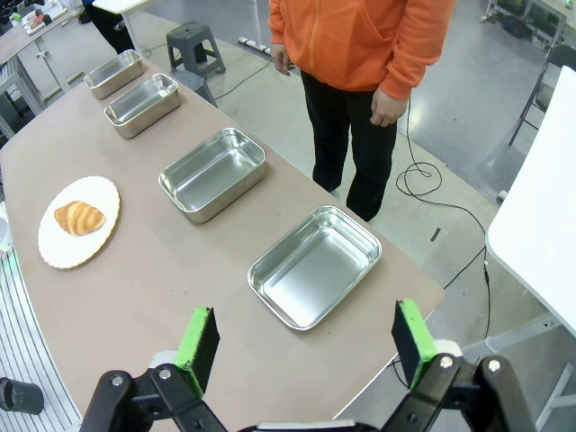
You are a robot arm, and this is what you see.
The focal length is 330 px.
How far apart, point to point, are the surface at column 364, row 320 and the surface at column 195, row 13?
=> 3743 millimeters or so.
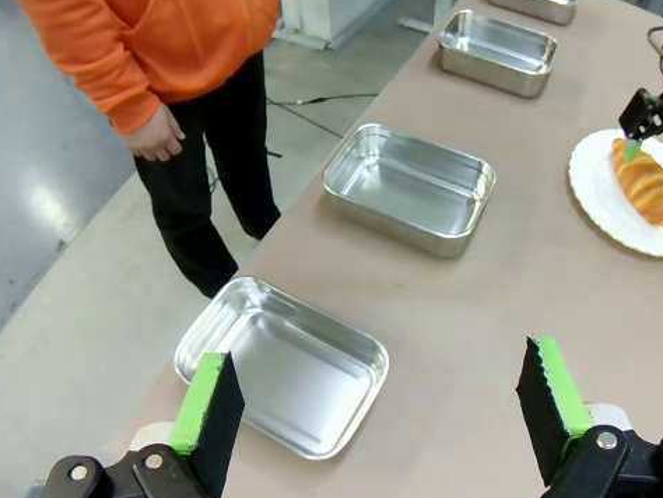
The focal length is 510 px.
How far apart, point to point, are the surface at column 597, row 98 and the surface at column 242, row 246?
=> 1228 millimeters or so.
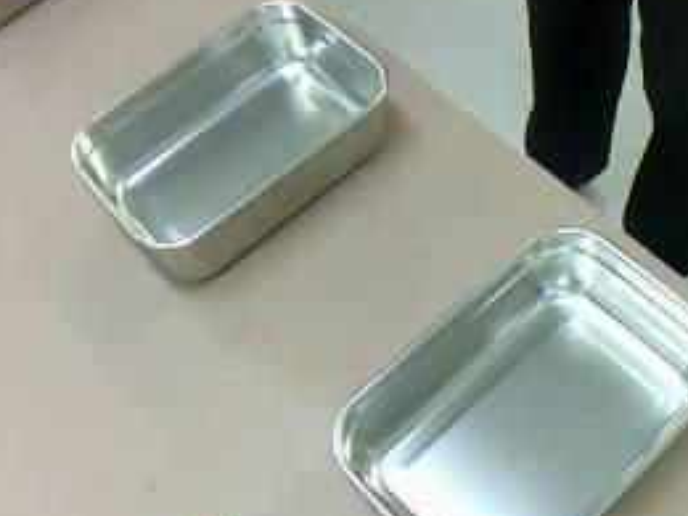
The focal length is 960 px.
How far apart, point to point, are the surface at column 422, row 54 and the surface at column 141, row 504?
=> 1489 millimeters or so.
